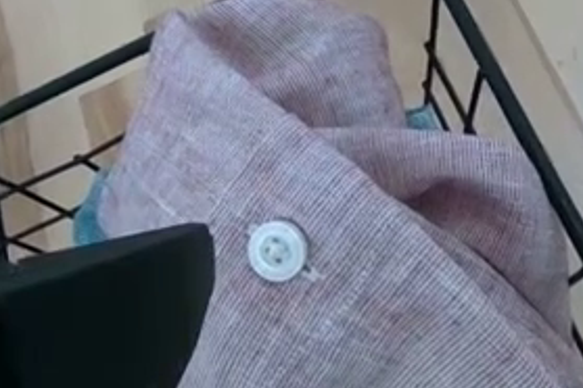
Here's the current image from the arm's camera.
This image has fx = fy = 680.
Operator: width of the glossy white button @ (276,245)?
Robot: 13 mm
